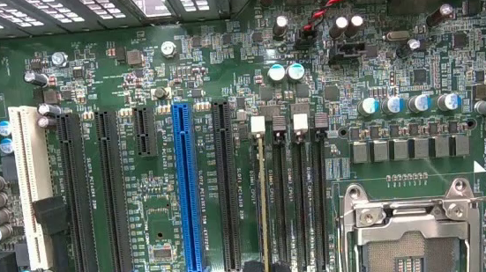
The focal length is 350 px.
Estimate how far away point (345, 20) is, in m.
0.166
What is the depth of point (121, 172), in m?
0.189
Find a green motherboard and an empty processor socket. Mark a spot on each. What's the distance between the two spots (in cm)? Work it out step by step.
Green motherboard: at (139, 71), depth: about 18.4 cm
Empty processor socket: at (411, 266), depth: about 18.8 cm
Offset across the image: about 18.0 cm
Depth offset = 18.8 - 18.4 = 0.4 cm
Distance = sqrt(offset across the image^2 + depth offset^2) = sqrt(18.0^2 + 0.4^2) = 18.0 cm
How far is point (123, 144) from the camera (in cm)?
18.8
